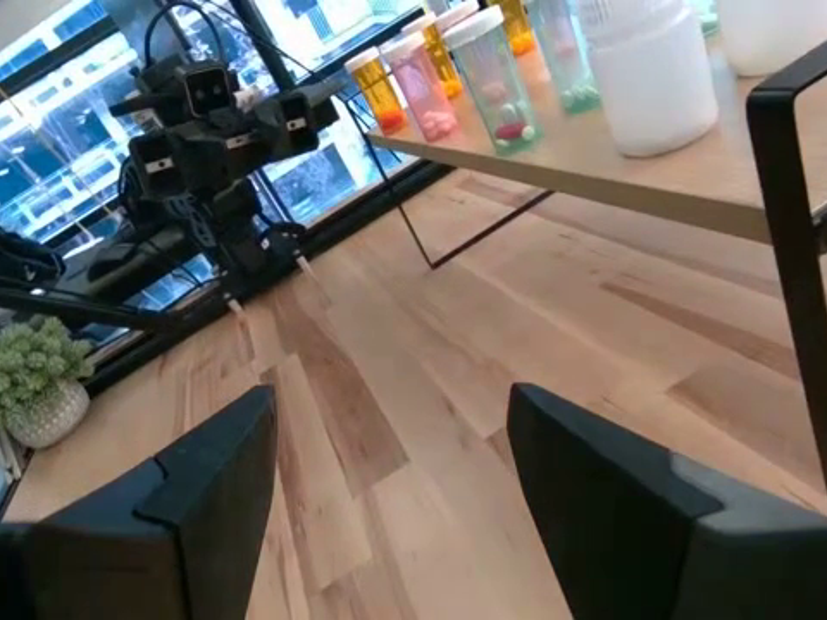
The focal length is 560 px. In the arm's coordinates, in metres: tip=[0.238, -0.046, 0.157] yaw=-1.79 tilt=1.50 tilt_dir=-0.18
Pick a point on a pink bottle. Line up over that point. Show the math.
Pink bottle: pixel (404, 52)
Going straight down, the gripper lands: below the picture
Gap right in the picture ≈ 0.050 m
Gap up in the picture ≈ 0.277 m
Picture right, in the arm's axes = (cos(yaw), sin(yaw)) = (cos(-1.79), sin(-1.79)) = (-0.217, -0.976)
Picture up, in the arm's axes = (-sin(yaw), cos(yaw)) = (0.976, -0.217)
Move = gap right · picture right + gap up · picture up = 0.050 · (-0.217, -0.976) + 0.277 · (0.976, -0.217) = (0.260, -0.109) m
Target = tip + move = (0.238, -0.046) + (0.260, -0.109) = (0.498, -0.155) m
Distance to move = √(0.260² + (-0.109)²) = 0.282 m
Lined up already (within 0.02 m)? 0.282 ≥ 0.02, so no
